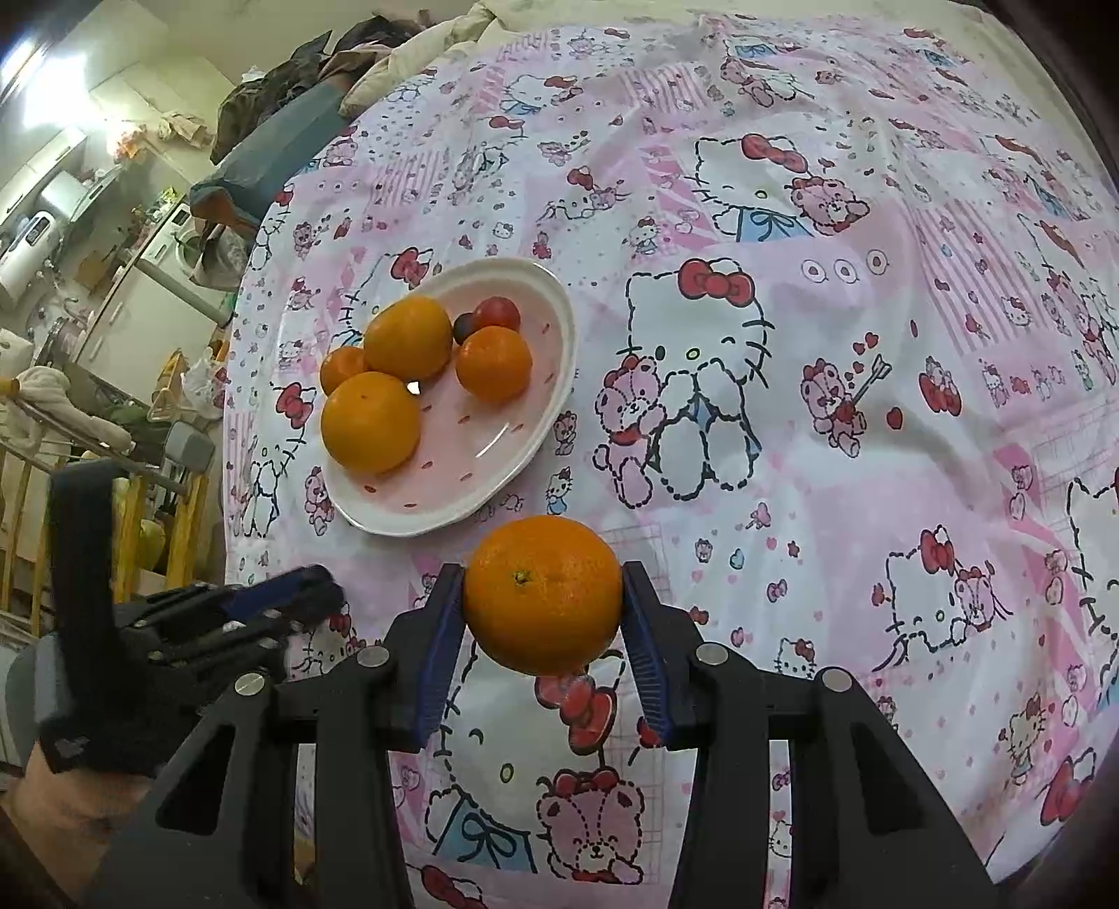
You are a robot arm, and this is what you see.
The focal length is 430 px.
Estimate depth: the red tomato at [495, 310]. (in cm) 25.3 centimeters or so.
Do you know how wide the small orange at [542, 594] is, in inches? It's about 1.6 inches across.
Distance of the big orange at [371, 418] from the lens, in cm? It's roughly 23.3 centimeters from the lens.
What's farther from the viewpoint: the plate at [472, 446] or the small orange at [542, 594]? That's the plate.
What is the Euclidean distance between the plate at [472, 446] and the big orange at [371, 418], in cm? Approximately 6.2 centimeters.
